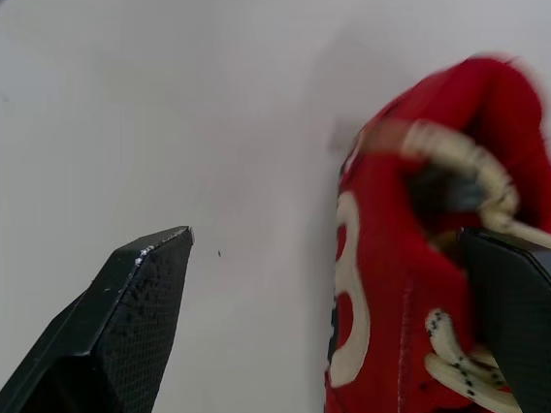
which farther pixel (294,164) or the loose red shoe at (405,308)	pixel (294,164)
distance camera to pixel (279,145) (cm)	15
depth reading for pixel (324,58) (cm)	16
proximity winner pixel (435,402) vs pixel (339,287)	pixel (435,402)
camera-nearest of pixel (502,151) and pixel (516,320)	pixel (516,320)
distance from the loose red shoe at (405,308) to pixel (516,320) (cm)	2
